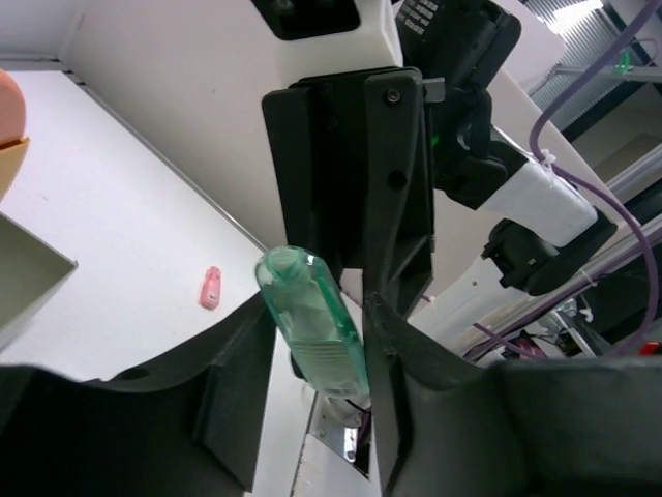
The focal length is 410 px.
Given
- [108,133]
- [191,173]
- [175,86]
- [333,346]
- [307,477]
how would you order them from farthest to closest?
[191,173] > [175,86] > [108,133] > [307,477] > [333,346]

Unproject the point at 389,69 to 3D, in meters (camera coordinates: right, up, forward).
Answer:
(0.024, 0.077, 0.174)

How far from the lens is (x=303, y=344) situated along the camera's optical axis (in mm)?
133

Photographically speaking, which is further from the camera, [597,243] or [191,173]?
[191,173]

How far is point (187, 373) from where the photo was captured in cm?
7.4

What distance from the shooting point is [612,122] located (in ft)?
10.00

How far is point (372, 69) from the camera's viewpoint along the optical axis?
17.7 centimetres

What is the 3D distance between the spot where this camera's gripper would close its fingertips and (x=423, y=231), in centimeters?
7.5

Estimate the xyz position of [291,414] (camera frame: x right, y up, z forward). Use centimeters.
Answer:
(-6.4, -24.3, 59.4)

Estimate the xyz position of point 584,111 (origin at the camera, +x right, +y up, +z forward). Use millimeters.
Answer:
(1896, 1043, 3043)

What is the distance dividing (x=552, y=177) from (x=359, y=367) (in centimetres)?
32.1

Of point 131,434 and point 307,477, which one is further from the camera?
point 307,477

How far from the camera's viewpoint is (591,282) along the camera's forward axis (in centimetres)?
80.5

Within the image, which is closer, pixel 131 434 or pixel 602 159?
pixel 131 434

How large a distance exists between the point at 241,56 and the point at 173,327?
1.729 ft

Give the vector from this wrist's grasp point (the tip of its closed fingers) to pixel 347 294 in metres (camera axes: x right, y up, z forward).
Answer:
(0.035, -0.089, 0.814)

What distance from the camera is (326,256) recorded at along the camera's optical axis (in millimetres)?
195

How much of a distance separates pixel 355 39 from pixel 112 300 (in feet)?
1.52

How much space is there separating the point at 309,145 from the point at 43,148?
586 millimetres

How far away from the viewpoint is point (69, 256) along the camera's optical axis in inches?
19.68

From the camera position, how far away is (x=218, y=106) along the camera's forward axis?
0.82m

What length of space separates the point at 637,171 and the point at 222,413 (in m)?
0.92

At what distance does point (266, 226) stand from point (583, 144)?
10.336 ft

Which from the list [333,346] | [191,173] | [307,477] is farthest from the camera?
[191,173]

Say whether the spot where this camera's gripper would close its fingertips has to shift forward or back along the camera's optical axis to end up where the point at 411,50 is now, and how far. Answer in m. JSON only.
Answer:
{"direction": "forward", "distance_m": 0.080}

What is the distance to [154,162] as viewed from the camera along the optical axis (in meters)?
0.76

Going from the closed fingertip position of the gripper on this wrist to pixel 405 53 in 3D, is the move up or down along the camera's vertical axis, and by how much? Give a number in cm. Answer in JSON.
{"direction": "up", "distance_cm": 13.0}
